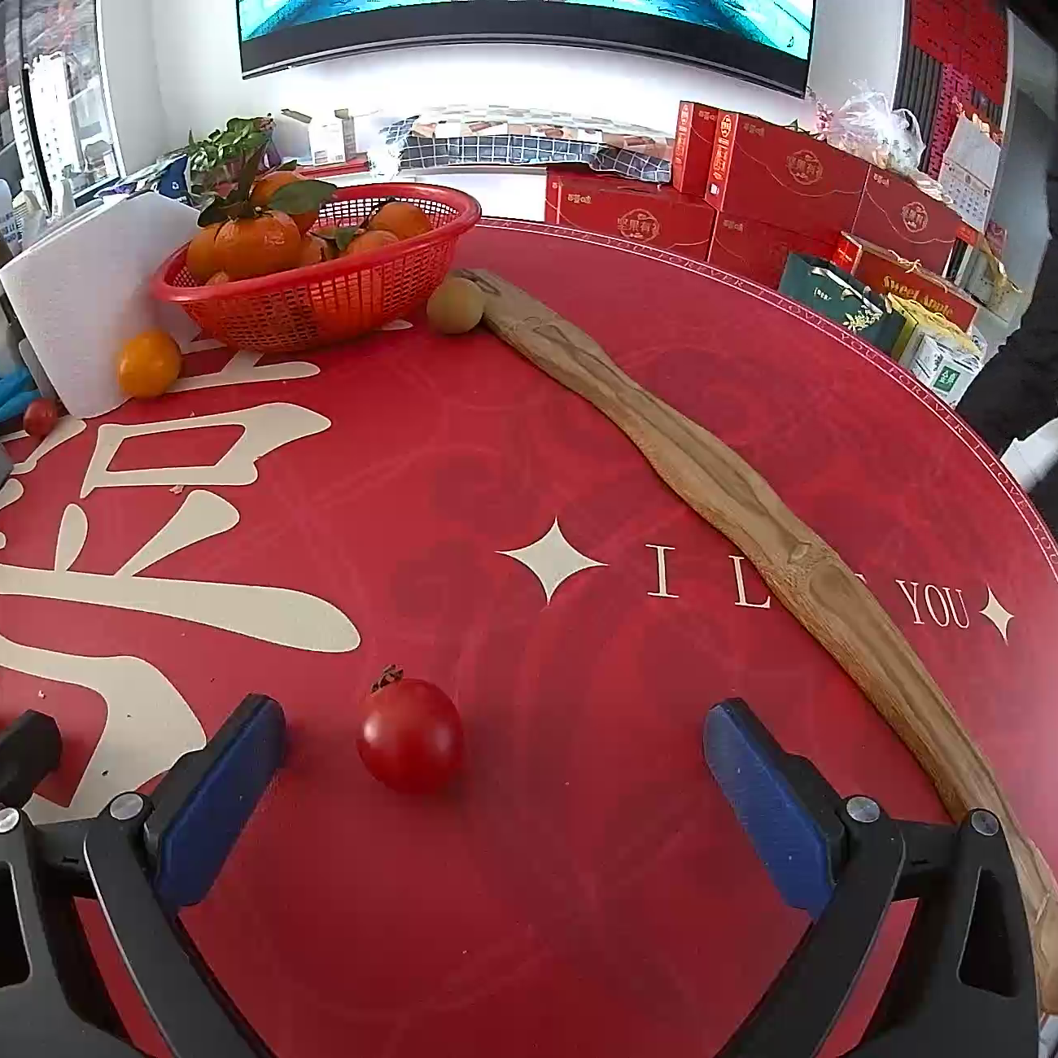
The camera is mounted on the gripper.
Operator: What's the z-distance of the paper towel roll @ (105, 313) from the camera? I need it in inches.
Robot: Around 6.4 inches.
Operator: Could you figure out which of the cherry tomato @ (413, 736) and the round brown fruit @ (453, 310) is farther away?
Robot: I'd go with the round brown fruit.
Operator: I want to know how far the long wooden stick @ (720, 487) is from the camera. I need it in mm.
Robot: The depth is 146 millimeters.
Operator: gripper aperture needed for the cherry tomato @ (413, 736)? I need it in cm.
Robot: 2.0 centimeters wide.
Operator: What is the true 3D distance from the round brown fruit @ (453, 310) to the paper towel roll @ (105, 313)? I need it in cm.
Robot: ~16.8 centimeters
